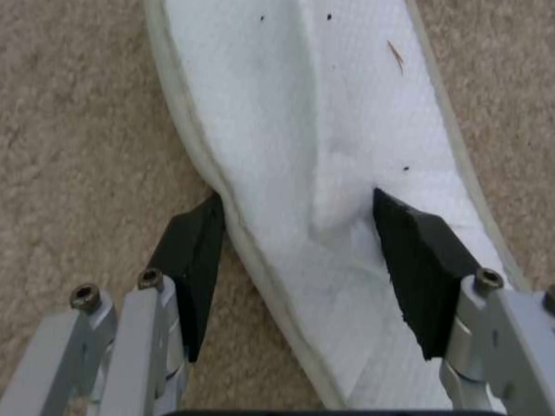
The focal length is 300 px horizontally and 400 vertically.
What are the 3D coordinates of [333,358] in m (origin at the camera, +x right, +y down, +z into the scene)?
(0.023, 0.046, 0.122)

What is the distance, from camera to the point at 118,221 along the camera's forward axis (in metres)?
0.125

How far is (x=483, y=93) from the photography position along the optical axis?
15.6 centimetres

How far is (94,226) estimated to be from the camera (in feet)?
0.406

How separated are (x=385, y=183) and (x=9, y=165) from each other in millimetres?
159

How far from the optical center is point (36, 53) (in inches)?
5.04

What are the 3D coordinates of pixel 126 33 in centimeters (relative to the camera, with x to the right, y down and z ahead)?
(-6.8, -5.9, 13.4)

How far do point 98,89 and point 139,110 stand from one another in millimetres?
19

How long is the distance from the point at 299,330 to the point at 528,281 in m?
0.118

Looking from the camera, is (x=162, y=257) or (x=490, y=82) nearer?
(x=162, y=257)

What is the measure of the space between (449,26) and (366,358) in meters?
0.133

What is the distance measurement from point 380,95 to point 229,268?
91 mm

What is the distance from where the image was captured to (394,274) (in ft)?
0.366

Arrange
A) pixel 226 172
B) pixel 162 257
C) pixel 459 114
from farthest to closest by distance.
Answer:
pixel 459 114 → pixel 226 172 → pixel 162 257

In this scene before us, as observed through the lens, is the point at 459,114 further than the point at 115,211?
Yes

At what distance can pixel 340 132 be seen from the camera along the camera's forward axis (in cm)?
12.9

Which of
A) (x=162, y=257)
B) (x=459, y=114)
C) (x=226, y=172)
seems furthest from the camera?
(x=459, y=114)

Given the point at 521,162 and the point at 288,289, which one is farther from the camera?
the point at 521,162

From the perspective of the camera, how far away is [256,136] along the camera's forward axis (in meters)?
0.125

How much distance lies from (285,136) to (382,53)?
0.060 m

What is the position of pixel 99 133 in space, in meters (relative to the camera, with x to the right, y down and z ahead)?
(-0.077, -0.024, 0.128)

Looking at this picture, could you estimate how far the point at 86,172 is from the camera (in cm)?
12.6

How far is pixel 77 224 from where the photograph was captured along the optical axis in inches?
4.84
